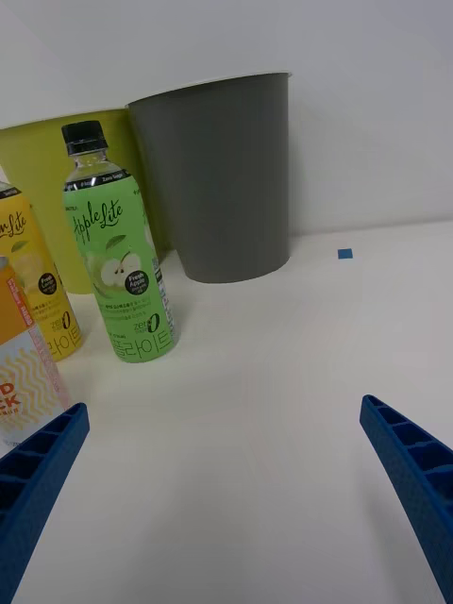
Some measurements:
1. quick q: the green bottle at (123,270) under 0.1 m from the cam? Reply YES or NO.
NO
2. Say how far the green bottle at (123,270) is from the point at (317,59). In meters, please.
0.418 m
3. Determine whether the point at (317,59) is positioned farther from the camera than the point at (219,588). Reply YES or NO.
YES
